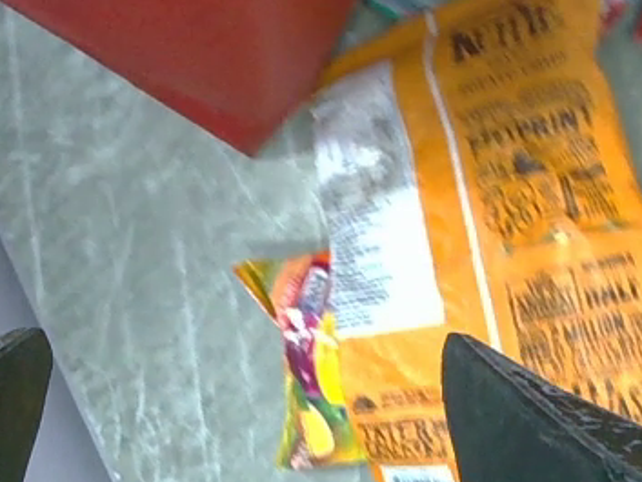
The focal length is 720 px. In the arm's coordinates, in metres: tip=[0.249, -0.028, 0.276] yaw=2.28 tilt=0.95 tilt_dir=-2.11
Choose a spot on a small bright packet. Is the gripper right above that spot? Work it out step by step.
Small bright packet: pixel (306, 382)
Spot straight below the gripper: (465, 303)
Offset right in the picture ≈ -0.087 m
Offset up in the picture ≈ -0.046 m
Picture right, in the arm's axes = (cos(yaw), sin(yaw)) = (cos(2.28), sin(2.28)) = (-0.651, 0.759)
Picture up, in the arm's axes = (-sin(yaw), cos(yaw)) = (-0.759, -0.651)
Move = offset right * picture right + offset up * picture up = -0.087 * (-0.651, 0.759) + (-0.046) * (-0.759, -0.651) = (0.092, -0.036) m
New position = tip + move = (0.249, -0.028) + (0.092, -0.036) = (0.341, -0.064) m
Length of the move = sqrt(0.092^2 + (-0.036)^2) = 0.099 m
Lined up (within 0.02 m)? 0.099 >= 0.02, so no
